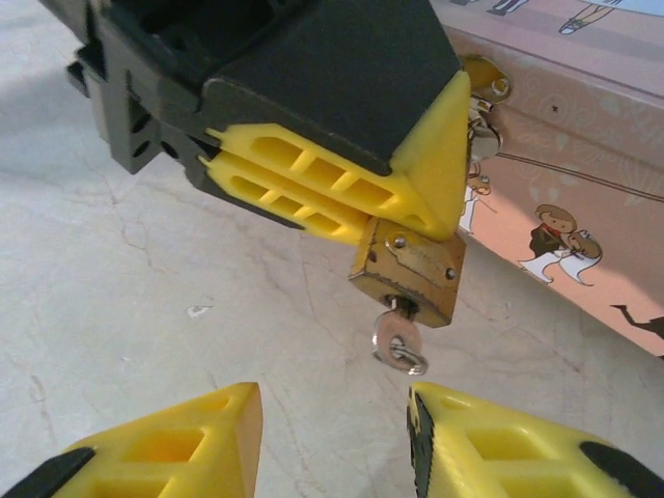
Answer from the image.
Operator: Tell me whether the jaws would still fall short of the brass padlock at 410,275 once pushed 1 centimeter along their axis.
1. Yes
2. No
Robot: 1. Yes
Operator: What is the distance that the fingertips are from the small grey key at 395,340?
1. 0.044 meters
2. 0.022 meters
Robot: 2. 0.022 meters
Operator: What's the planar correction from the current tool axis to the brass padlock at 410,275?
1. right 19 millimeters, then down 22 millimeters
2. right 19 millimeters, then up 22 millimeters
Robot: 2. right 19 millimeters, then up 22 millimeters
